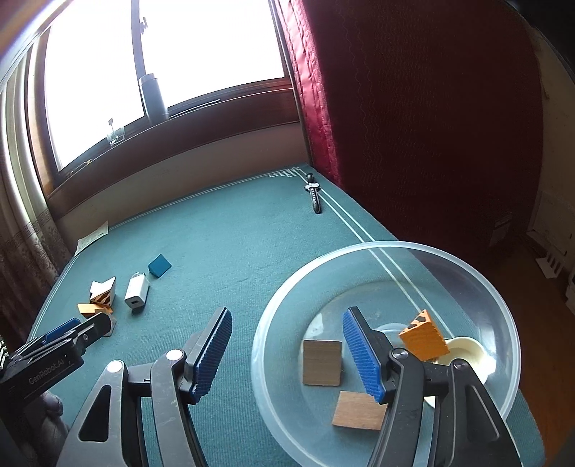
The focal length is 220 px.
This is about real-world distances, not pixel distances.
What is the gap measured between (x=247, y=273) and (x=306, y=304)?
9.7 centimetres

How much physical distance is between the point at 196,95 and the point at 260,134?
0.30 metres

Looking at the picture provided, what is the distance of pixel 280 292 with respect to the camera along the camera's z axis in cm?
19.5

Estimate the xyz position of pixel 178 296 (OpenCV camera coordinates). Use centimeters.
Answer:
(-14.3, 5.6, 25.6)

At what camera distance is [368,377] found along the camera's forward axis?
0.246 feet

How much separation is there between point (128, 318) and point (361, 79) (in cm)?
56.2

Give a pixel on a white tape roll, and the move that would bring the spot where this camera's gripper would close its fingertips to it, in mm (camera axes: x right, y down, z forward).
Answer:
(467,354), offset (144, 46, -8)

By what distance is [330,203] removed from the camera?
1.242 ft

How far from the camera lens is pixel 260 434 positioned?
123mm

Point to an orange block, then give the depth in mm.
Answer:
(424, 336), 129 mm

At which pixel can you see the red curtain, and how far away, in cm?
(413, 108), 35.3 cm

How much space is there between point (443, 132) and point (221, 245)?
1.882 ft

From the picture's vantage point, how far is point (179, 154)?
0.55 meters

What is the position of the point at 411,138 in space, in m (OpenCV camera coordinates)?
(0.273, -0.256, 0.392)

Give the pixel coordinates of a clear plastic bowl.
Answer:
[478,284]

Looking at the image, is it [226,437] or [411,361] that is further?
[226,437]

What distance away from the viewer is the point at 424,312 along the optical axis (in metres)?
0.15

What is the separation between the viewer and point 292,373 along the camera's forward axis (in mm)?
160

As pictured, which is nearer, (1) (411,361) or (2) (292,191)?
(1) (411,361)

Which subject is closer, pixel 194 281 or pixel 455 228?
pixel 194 281

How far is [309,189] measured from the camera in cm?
40.0

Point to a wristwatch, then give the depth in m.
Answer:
(313, 192), 0.388 m
